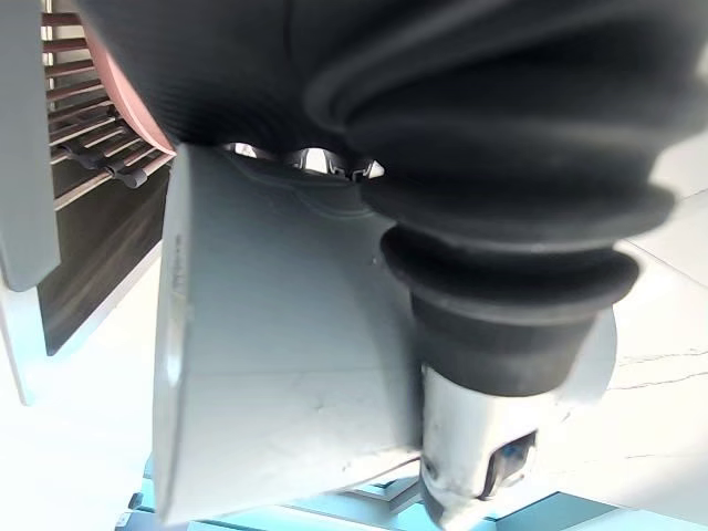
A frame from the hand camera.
- How far does the camera sit from the point at (483, 478)? (Unit: inches) Round it. Answer in JSON.
- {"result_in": 3}
- If you measured straight from the point at (451, 489) to the point at (261, 159) with a ruler, what would you get? (Unit: inches) Round it. Answer in JSON.
- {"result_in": 4}
- Estimate depth: the point at (280, 475). (Unit: inches) Round it. Answer in JSON.
- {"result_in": 3}
